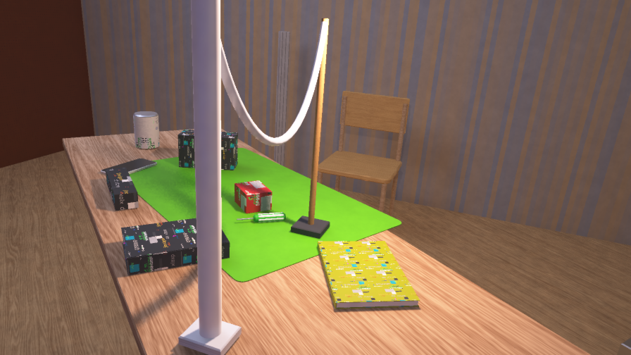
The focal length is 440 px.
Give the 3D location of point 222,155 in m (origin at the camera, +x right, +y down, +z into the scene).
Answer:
(-0.261, -0.062, 1.251)

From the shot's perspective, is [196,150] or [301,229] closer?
[196,150]

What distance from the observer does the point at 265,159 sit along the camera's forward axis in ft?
4.543

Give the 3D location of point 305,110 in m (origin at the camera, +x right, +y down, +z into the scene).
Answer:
(-0.017, -0.116, 0.776)

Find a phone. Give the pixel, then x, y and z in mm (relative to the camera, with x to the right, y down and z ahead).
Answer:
(134,165), at (-500, -32, 1224)

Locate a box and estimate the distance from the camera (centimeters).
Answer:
(253,196), 99.1 centimeters

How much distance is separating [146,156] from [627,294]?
2.491m

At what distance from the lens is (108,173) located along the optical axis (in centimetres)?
107.1

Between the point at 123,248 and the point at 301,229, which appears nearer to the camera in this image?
the point at 123,248

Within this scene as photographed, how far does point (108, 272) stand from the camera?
222.5cm

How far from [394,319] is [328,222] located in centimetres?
31.0

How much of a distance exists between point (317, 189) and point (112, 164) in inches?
23.15

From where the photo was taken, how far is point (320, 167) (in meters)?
2.564

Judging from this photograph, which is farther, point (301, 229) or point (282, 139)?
point (301, 229)

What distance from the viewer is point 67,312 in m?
1.917

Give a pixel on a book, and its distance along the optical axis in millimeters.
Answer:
(163, 246), 772 millimeters

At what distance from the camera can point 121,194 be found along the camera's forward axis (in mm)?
961

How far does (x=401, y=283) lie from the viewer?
748 millimetres

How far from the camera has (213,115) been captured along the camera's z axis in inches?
19.28

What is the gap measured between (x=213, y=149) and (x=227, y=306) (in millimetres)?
290
